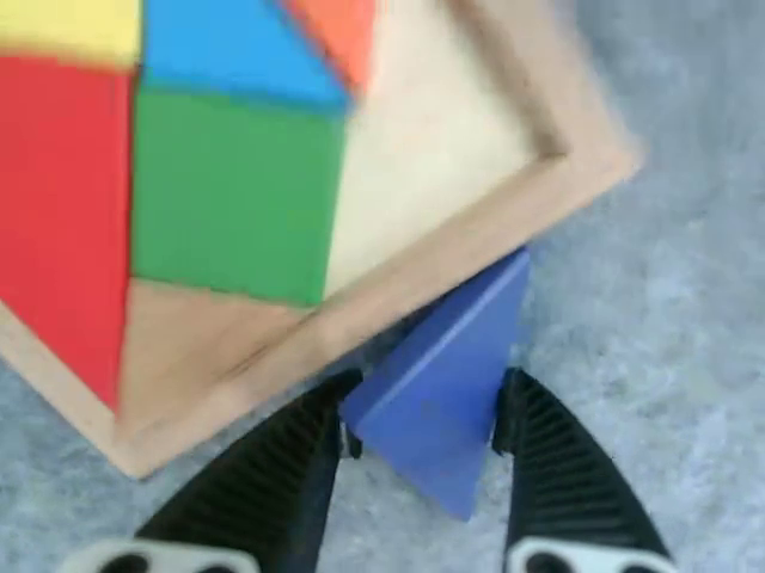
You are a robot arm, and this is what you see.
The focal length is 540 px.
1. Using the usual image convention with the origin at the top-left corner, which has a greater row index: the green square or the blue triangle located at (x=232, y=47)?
the green square
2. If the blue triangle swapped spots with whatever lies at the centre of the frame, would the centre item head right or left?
left
